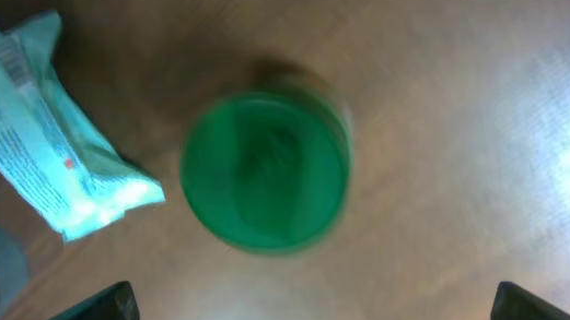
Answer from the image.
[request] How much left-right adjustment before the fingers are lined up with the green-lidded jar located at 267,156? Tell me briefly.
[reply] 0.7 inches left.
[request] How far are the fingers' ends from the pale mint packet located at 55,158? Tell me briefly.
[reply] Around 7.3 inches, I'd say.
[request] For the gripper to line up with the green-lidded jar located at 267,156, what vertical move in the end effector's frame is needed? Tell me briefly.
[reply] Moving 0.8 inches up aligns it.
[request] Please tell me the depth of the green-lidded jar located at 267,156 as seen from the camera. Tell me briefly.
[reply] 5.1 inches, roughly.
